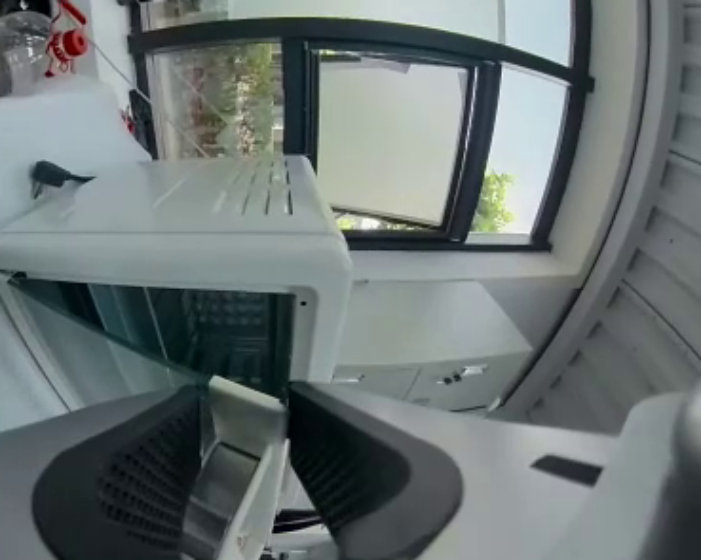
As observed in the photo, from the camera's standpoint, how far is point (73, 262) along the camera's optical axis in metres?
0.12

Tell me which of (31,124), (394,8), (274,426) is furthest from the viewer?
(394,8)

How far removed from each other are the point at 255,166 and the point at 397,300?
3.130ft

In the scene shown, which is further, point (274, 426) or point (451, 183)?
point (451, 183)

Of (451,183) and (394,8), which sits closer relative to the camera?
(394,8)

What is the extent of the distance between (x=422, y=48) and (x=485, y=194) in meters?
0.84

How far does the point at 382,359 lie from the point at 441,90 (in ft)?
4.01

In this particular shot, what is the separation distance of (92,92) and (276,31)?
2.965 ft

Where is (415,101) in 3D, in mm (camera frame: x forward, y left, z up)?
(1267, -352, 821)

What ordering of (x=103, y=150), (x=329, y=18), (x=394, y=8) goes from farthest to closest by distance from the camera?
(x=394, y=8)
(x=329, y=18)
(x=103, y=150)

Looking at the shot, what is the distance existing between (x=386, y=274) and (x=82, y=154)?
1190 millimetres

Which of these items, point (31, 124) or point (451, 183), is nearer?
point (31, 124)

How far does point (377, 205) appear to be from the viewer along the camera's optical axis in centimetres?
154.1

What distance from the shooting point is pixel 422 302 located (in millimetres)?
1176

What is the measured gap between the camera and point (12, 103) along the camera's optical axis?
10.5cm

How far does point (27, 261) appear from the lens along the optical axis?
4.16 inches

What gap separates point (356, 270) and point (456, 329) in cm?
47.0

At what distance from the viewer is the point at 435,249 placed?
1563 mm

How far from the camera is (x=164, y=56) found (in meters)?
0.82

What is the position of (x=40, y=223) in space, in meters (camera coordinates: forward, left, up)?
(0.123, 0.217, 0.038)

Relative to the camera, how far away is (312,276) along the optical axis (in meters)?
0.14

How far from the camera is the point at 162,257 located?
12.8 cm

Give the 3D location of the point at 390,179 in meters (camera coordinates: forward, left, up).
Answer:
(1.462, -0.219, 0.503)
